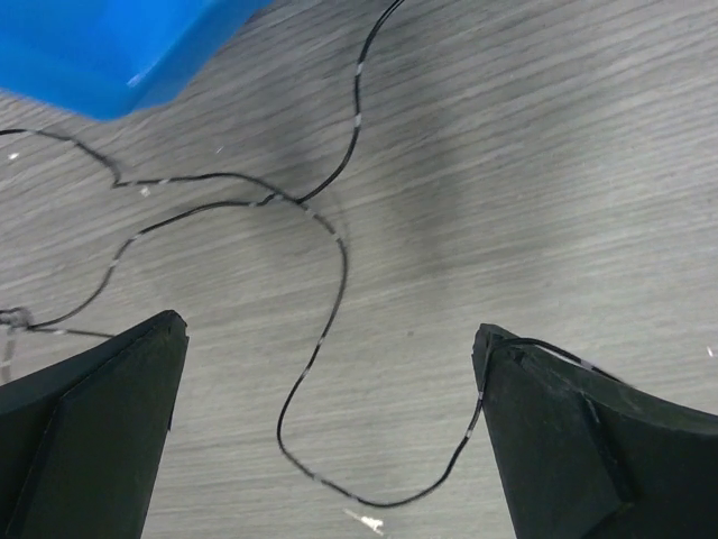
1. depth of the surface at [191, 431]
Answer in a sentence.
The distance from the camera to the surface at [191, 431] is 235 mm.
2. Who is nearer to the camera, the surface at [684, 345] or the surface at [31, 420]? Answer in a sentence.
In this photo, of the surface at [684, 345] and the surface at [31, 420], the one closer to the camera is the surface at [31, 420].
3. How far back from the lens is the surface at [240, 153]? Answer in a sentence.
The camera sees the surface at [240, 153] at a depth of 166 mm.
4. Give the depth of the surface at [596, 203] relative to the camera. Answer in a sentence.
The z-distance from the camera to the surface at [596, 203] is 153 mm.
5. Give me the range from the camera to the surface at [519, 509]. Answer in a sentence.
The surface at [519, 509] sits 112 mm from the camera.
